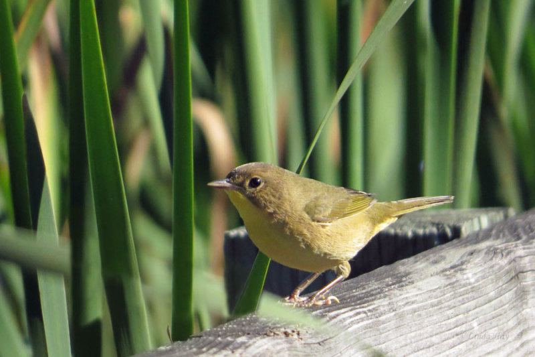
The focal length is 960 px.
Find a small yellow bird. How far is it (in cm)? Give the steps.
Position in the image: (310, 220)
Endpoints: (208, 184), (451, 200)
Span in the image = √((451 - 208)² + (200 - 184)²) = 244 px
Real span ≈ 11.8 cm
Depth = focal length × real span / span in the image = 960 × 11.8 / 244 = 46.4 cm
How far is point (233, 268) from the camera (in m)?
0.461
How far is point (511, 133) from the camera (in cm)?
56.1
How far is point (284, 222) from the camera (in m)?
0.456
